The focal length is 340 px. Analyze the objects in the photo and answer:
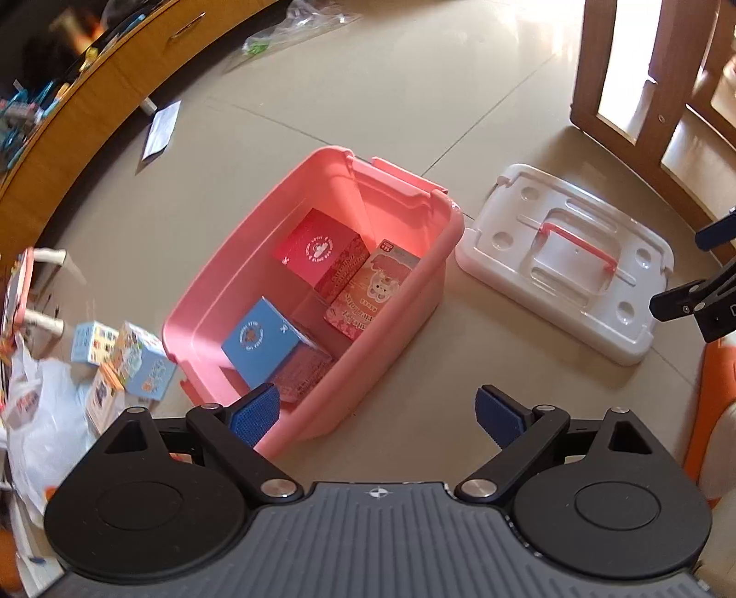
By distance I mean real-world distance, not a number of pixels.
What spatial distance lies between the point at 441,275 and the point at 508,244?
0.385ft

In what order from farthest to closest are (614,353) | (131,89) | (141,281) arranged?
1. (131,89)
2. (141,281)
3. (614,353)

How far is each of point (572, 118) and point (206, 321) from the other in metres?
0.615

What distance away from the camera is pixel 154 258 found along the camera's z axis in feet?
1.903

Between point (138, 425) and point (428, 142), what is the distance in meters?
0.540

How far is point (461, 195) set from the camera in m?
0.451

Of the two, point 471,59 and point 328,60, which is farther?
point 328,60

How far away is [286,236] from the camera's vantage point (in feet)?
1.197

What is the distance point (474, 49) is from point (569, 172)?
16.47 inches

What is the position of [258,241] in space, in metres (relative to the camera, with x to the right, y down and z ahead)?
(-0.126, -0.069, 0.346)

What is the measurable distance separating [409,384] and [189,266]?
0.434 metres

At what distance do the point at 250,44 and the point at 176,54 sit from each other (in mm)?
248

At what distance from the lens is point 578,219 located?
37.9 centimetres

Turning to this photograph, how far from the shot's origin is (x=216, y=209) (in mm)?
574

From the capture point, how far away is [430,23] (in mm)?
676

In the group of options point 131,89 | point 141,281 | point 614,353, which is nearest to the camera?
point 614,353

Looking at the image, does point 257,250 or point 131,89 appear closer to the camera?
point 257,250

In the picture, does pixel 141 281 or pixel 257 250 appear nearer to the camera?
pixel 257 250

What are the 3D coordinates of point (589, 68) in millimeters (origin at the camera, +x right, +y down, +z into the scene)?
(306, -341, 329)

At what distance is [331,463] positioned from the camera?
366mm

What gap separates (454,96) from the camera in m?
0.532

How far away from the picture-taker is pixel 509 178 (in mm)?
420

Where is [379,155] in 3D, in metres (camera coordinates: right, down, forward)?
(0.005, -0.244, 0.515)
